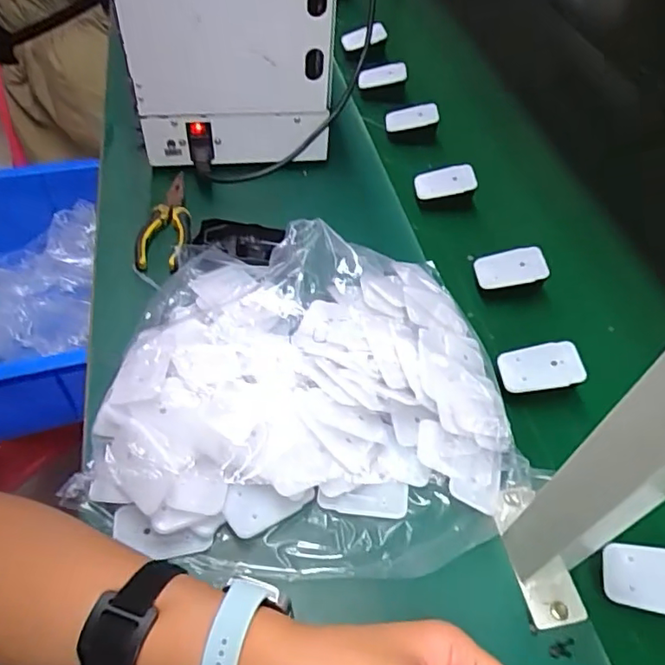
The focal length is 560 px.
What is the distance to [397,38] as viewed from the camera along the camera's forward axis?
1233mm

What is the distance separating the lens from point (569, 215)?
43.88 inches

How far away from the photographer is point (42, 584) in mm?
346

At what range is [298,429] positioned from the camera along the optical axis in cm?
42.5

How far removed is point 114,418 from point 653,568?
405 millimetres

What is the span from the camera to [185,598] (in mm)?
319

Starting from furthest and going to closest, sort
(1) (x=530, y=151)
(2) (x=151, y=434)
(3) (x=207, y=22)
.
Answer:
(1) (x=530, y=151) > (3) (x=207, y=22) > (2) (x=151, y=434)

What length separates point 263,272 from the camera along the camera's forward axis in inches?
20.42

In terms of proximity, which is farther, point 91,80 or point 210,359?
point 91,80

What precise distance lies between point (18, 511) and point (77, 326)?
1.453 ft

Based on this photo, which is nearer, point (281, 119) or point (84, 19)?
point (281, 119)

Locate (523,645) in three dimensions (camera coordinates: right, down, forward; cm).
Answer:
(12.9, 21.2, 38.1)

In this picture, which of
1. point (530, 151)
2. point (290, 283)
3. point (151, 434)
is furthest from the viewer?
point (530, 151)

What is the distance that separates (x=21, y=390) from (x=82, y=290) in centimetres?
17.0

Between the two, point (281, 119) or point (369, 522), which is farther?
point (281, 119)

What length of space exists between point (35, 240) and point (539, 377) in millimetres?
799

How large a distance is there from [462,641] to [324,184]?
0.55 m

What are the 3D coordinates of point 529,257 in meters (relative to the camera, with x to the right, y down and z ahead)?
(0.204, -0.077, 0.581)

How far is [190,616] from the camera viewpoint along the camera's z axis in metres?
0.31

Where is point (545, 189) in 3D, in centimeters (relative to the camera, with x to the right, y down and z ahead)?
(44.3, -29.8, 116.8)

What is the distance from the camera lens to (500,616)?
15.27 inches

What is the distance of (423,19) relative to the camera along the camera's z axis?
1.22 meters

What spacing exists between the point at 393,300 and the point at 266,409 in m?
0.17
